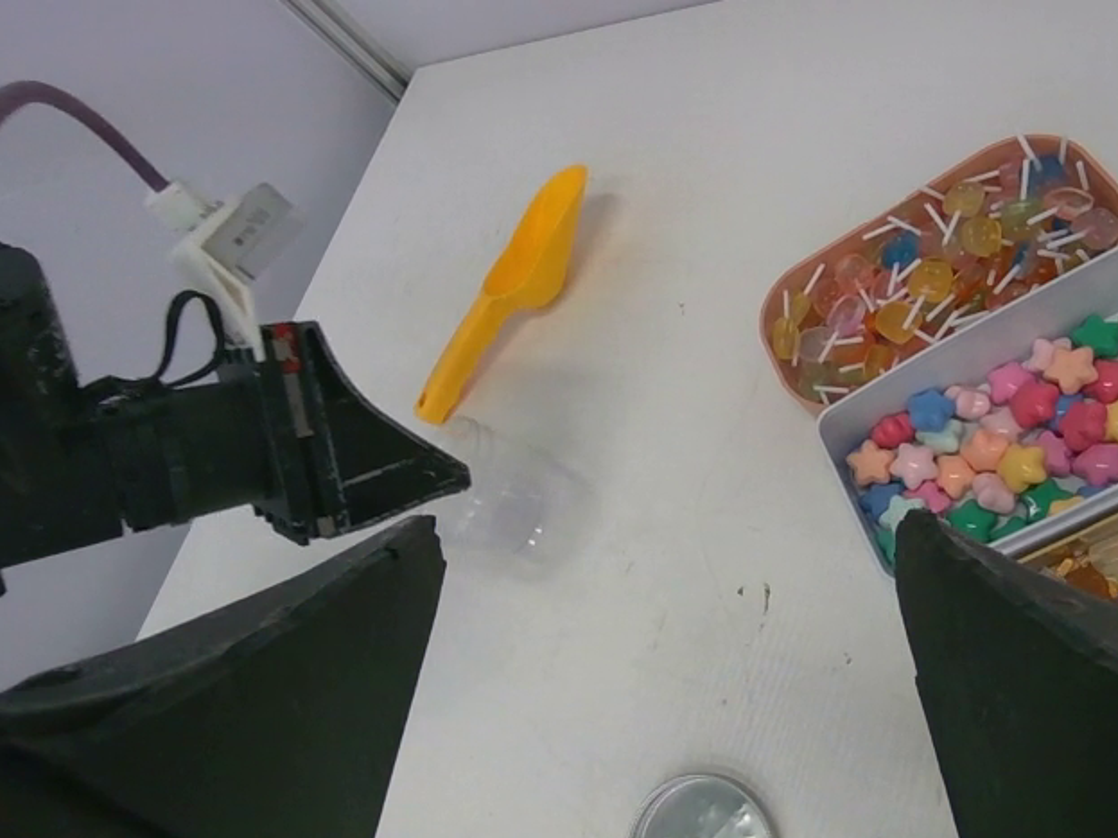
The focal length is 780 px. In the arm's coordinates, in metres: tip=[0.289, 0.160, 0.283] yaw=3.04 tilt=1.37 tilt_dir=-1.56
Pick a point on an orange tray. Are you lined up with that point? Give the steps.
Orange tray: pixel (996, 153)
Going straight down, the gripper lands at: (957, 700)
Gap right in the image ≈ 0.073 m
Gap up in the image ≈ 0.266 m
Image right, in the arm's axes = (cos(yaw), sin(yaw)) = (cos(3.04), sin(3.04)) = (-0.995, 0.101)
Image up, in the arm's axes = (-sin(yaw), cos(yaw)) = (-0.101, -0.995)
Move = gap right × image right + gap up × image up = 0.073 × (-0.995, 0.101) + 0.266 × (-0.101, -0.995) = (-0.100, -0.257) m
Target = tip + move = (0.289, 0.160) + (-0.100, -0.257) = (0.189, -0.097) m
Length of the move = √((-0.100)² + (-0.257)²) = 0.276 m
Lined up (within 0.02 m)? 0.276 ≥ 0.02, so no
